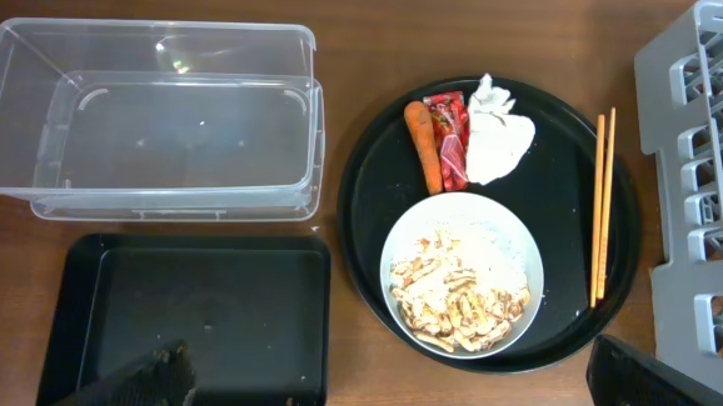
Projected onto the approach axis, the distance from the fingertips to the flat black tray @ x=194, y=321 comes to 279 mm.
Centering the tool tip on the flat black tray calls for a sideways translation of 224 mm left.
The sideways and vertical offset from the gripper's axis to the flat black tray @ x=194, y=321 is 224 mm left and 231 mm down.
